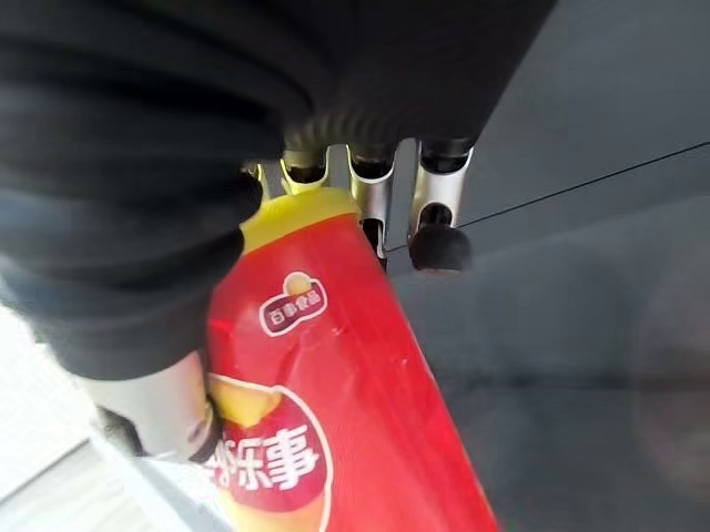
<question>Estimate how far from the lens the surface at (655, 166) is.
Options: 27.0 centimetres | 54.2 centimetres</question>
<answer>27.0 centimetres</answer>
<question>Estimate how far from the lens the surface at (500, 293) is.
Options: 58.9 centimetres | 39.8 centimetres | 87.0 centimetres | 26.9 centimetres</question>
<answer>39.8 centimetres</answer>
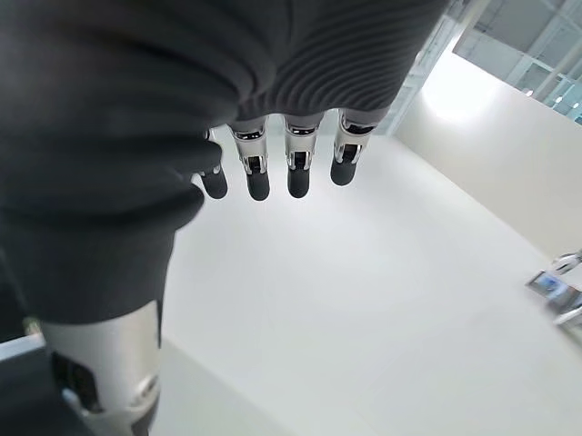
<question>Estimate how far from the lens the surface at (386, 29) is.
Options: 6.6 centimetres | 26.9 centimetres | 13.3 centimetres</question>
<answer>6.6 centimetres</answer>
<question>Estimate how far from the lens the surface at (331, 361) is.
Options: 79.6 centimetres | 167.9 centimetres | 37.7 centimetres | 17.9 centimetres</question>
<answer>79.6 centimetres</answer>
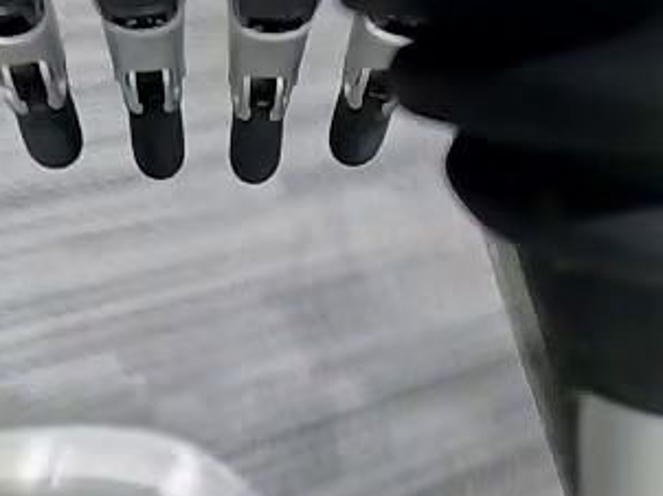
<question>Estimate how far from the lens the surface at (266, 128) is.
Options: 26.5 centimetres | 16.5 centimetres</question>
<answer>16.5 centimetres</answer>
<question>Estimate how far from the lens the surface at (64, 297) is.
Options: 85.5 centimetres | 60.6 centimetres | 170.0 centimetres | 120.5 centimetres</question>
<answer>60.6 centimetres</answer>
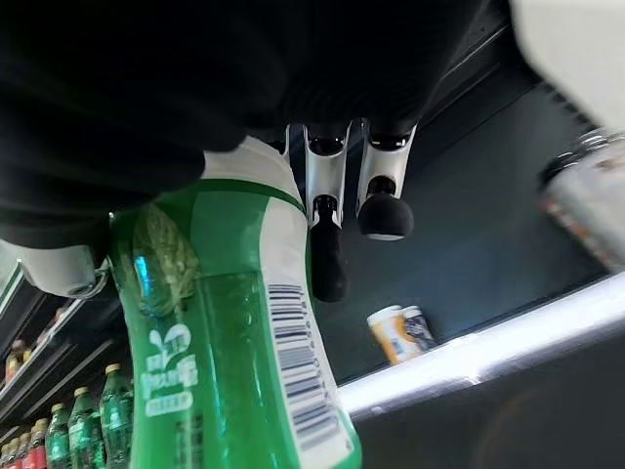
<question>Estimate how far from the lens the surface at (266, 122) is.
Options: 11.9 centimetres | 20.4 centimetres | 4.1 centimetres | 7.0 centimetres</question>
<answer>7.0 centimetres</answer>
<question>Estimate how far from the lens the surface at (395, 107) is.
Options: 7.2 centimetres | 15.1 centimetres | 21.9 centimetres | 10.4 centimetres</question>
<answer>7.2 centimetres</answer>
